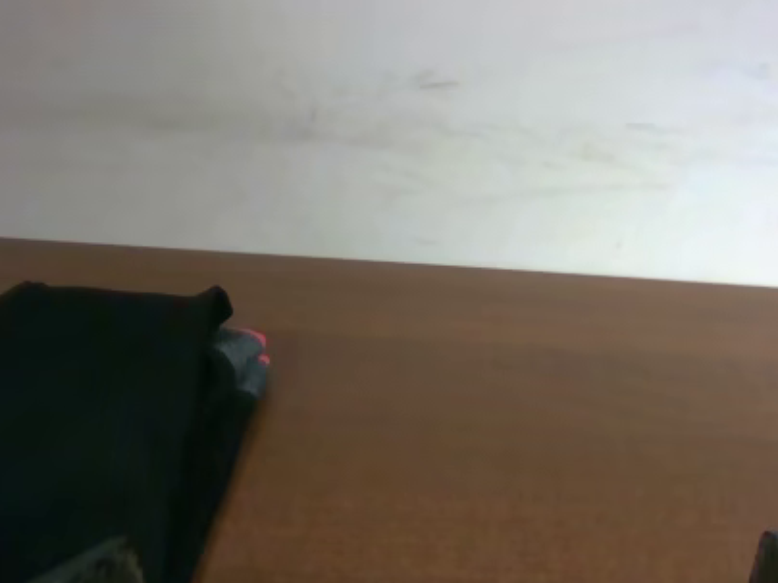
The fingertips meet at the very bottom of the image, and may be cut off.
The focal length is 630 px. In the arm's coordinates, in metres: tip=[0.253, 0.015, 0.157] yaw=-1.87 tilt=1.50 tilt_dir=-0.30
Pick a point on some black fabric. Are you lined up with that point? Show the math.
Black fabric: at (58, 443)
Going straight down, the gripper lands: below the picture
Error right in the picture ≈ -0.193 m
Error up in the picture ≈ 0.180 m
Picture right, in the arm's axes = (cos(yaw), sin(yaw)) = (cos(-1.87), sin(-1.87)) = (-0.295, -0.956)
Picture up, in the arm's axes = (-sin(yaw), cos(yaw)) = (0.956, -0.295)
Move = error right × picture right + error up × picture up = -0.193 × (-0.295, -0.956) + 0.180 × (0.956, -0.295) = (0.229, 0.131) m
New position = tip + move = (0.253, 0.015) + (0.229, 0.131) = (0.482, 0.146) m
Distance to move = √(0.229² + 0.131²) = 0.264 m
Lined up (within 0.02 m)? 0.264 ≥ 0.02, so no
